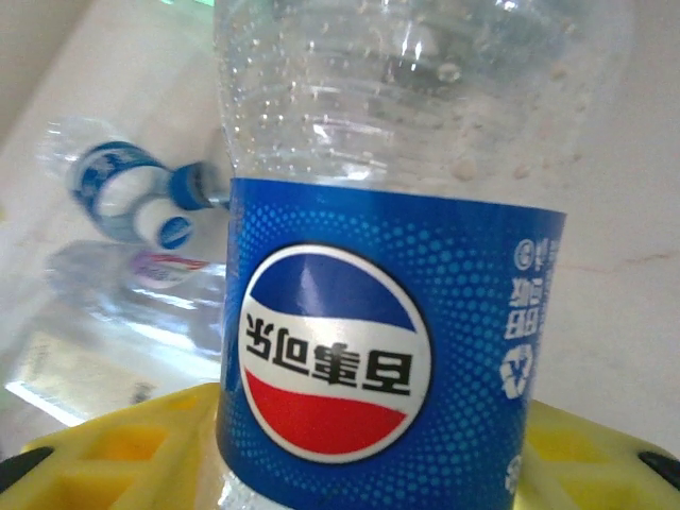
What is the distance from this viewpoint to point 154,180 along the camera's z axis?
0.912 ft

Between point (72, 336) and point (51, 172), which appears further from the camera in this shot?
point (51, 172)

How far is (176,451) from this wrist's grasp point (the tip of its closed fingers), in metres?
0.040

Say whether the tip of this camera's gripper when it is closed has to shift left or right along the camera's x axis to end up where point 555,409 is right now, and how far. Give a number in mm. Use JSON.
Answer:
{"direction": "right", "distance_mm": 39}

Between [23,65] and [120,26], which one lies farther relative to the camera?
[23,65]

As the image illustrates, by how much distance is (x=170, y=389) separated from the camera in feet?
0.700

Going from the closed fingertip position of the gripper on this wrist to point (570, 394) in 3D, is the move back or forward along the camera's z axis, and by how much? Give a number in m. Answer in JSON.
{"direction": "forward", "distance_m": 0.086}

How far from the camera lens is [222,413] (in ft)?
0.204

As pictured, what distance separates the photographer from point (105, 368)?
23.3 centimetres

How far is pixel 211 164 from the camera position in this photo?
0.794 feet

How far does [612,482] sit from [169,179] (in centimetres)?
27.9

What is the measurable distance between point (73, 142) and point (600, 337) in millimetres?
351

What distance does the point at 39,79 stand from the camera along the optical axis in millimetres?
518

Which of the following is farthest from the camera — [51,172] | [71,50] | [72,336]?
[71,50]

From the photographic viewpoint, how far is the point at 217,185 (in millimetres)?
239

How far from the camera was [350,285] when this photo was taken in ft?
0.156

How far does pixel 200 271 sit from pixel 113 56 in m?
0.329

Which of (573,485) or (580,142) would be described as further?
(580,142)

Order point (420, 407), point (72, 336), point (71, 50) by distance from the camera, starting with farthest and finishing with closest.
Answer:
point (71, 50)
point (72, 336)
point (420, 407)

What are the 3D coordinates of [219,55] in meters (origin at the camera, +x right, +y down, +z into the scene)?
(-0.097, -0.163, 0.339)

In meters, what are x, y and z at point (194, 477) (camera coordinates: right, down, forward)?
(-0.023, 0.036, 0.067)

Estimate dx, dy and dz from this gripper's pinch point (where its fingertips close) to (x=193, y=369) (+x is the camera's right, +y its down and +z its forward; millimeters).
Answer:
(-80, 29, 133)

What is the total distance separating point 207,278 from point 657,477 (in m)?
0.209

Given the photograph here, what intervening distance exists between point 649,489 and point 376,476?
0.123 feet

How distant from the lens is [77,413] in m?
0.232

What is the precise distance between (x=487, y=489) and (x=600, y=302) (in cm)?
16.4

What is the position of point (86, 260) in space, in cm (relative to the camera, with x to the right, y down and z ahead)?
(-16.8, 0.4, 27.7)
